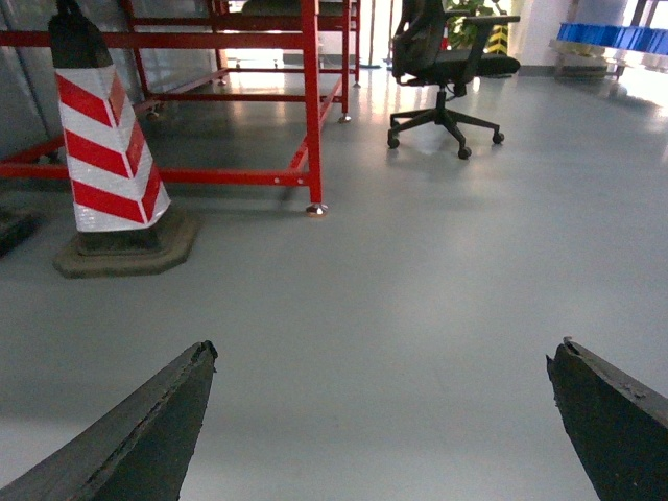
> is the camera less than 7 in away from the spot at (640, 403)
yep
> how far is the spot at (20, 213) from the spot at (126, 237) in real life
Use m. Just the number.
0.486
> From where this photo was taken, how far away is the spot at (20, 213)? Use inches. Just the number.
53.9
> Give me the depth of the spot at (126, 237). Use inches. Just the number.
47.0
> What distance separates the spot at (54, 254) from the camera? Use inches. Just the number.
50.5
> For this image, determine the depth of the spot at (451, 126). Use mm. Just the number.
2154
